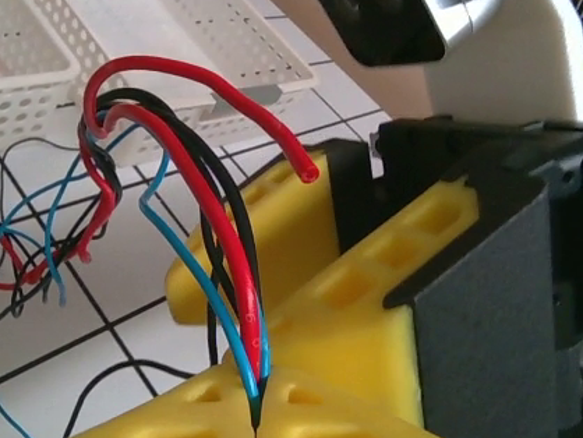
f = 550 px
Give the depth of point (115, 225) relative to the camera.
approx. 41.0 cm
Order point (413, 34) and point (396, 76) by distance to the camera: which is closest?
point (413, 34)
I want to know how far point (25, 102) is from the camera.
approx. 36.7 cm
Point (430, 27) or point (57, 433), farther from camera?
point (57, 433)
